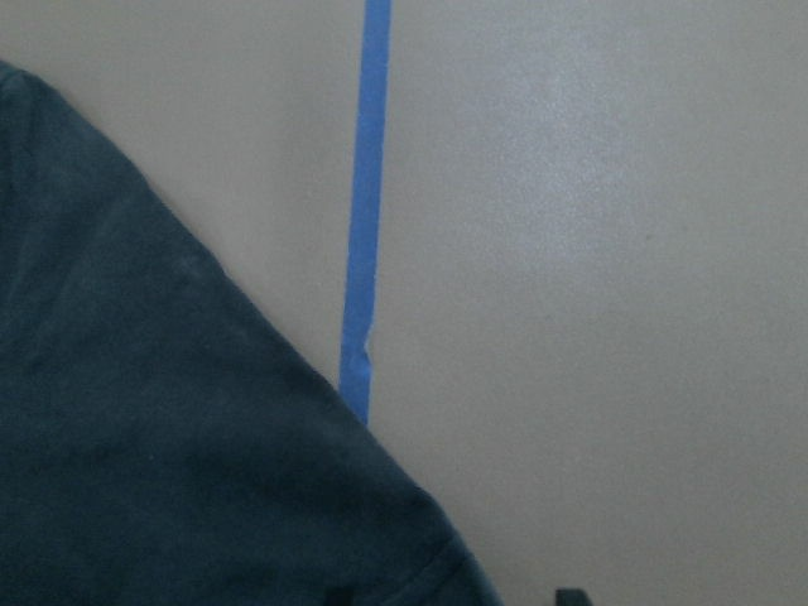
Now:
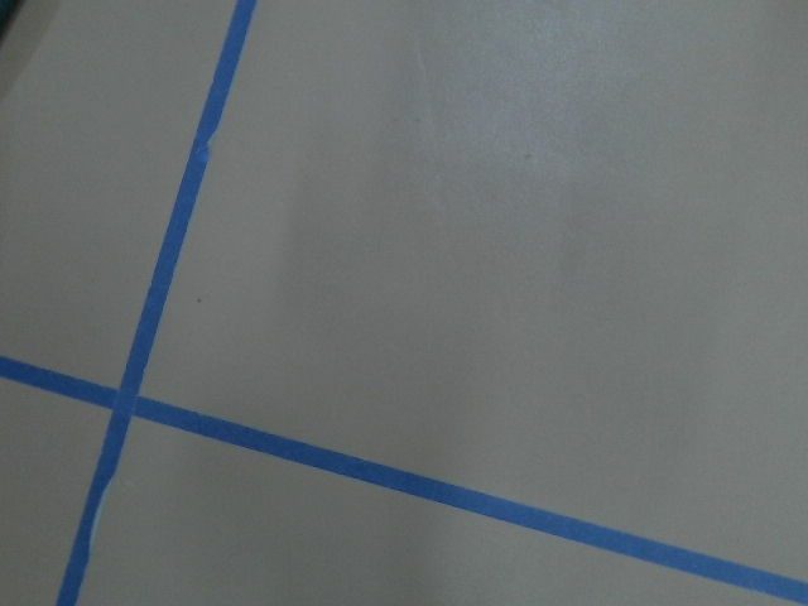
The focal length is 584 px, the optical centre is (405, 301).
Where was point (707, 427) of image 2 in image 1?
out of view
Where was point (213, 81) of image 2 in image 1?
[348, 252]
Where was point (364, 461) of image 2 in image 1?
out of view
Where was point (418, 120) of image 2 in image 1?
[680, 228]
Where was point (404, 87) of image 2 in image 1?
[640, 187]
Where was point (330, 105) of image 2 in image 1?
[534, 241]
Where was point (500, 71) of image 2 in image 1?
[778, 126]
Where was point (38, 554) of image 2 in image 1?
out of view
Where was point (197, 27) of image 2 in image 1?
[306, 184]
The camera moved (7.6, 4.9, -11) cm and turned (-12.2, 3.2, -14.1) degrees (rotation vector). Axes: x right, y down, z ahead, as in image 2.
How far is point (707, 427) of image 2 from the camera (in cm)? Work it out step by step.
Same point in image 1: out of view, so can't triangulate
Estimated depth ≈ 27.6 cm
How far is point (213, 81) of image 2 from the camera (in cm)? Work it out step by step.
Same point in image 1: (348, 252)
Lens distortion: small
Corrected for the turn = (348, 252) rotated by (12.2, -3.2, 14.1) degrees = (342, 105)
Disparity in x = 342 - 213 = 129 px
Pixels from centre = 342 - 405 = -63 px
Depth = (focal length * move right - pixels from centre * move ahead) / disparity = (584 * 7.6 - (-63) * (-11)) / 129 = (4438.4 - 693) / 129 = 3745.4 / 129 = 29.0 cm
